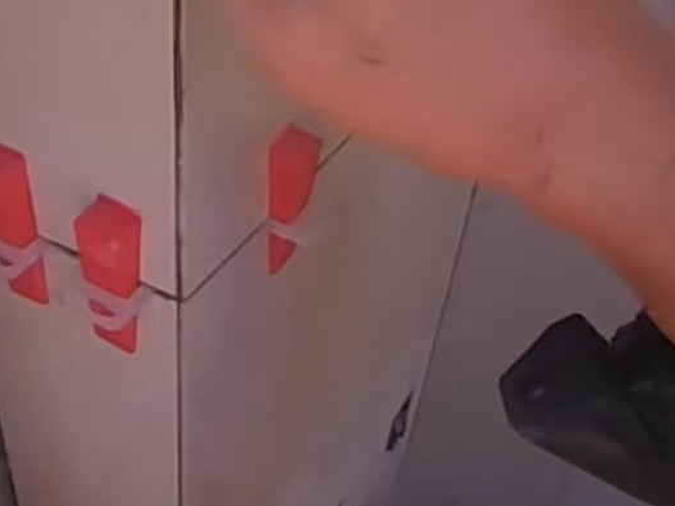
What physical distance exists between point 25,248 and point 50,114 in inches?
2.50

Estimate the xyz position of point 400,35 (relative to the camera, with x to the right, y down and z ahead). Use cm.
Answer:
(1.2, -4.3, 18.7)

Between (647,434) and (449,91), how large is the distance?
116mm

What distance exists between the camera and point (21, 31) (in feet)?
1.059

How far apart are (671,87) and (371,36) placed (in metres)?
0.074

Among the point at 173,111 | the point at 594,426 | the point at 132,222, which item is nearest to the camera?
the point at 594,426

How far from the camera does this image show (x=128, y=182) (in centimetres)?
33.8

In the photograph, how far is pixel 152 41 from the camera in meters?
0.296

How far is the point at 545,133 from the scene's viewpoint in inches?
7.73

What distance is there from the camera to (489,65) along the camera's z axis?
0.189m

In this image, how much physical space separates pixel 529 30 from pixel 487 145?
0.084ft

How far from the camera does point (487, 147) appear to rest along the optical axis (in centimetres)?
20.1

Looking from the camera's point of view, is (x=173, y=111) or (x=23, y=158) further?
(x=23, y=158)

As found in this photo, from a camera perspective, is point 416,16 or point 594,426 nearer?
point 416,16

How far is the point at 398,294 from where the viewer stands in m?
0.820

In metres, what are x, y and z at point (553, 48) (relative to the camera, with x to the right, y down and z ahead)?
(0.043, -0.040, 0.190)

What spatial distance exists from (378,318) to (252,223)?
0.443 meters

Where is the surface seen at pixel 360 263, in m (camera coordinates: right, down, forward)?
(0.020, 0.010, 0.817)

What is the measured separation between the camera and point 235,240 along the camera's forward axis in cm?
39.1

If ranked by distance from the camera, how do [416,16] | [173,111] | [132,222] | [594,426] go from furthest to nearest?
[132,222]
[173,111]
[594,426]
[416,16]

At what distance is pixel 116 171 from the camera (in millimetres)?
338

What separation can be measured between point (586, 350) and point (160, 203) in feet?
0.519

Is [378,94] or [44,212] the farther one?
[44,212]
